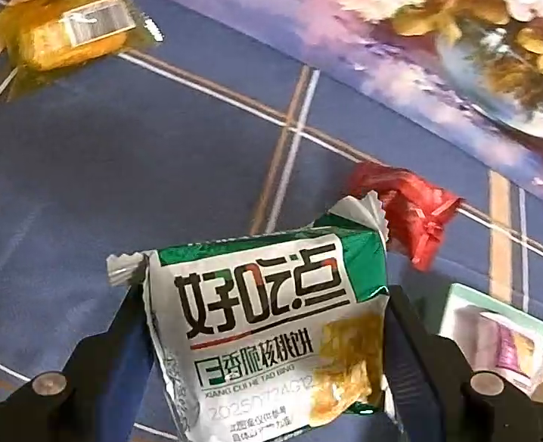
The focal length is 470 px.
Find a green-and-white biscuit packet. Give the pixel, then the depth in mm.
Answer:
(265, 337), 104 mm

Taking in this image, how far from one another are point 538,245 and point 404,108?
18.7cm

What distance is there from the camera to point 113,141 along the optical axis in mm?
276

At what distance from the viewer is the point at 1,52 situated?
267mm

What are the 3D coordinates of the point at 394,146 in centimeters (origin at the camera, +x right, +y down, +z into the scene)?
(10.1, -6.0, 36.7)

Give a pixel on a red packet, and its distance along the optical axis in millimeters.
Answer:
(409, 213), 278 millimeters

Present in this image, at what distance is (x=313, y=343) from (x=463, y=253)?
11.10 inches

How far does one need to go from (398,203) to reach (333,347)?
0.625 ft

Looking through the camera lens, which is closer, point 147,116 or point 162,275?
point 162,275

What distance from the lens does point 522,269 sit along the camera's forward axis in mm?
370

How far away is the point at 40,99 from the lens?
0.267 metres

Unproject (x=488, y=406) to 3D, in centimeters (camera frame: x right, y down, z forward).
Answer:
(3.8, 3.4, 7.1)

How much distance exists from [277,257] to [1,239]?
0.191 metres

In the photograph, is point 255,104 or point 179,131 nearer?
point 179,131

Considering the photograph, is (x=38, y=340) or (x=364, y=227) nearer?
(x=364, y=227)

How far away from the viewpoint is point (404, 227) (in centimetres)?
28.0

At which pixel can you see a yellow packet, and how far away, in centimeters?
[72,31], 25.2 centimeters

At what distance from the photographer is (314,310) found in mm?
108

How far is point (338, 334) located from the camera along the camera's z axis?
10.9 cm

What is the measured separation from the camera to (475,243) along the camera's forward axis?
0.359m
